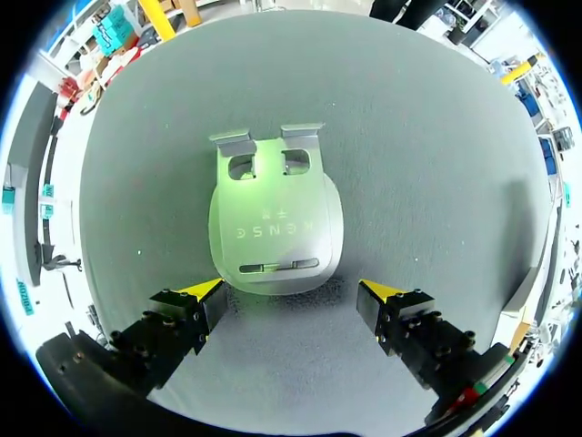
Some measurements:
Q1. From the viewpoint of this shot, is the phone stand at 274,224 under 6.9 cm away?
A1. no

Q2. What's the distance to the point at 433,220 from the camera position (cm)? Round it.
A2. ~12 cm

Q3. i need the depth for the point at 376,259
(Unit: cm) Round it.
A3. ~12 cm

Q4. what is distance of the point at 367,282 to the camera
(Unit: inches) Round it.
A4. ~4 in

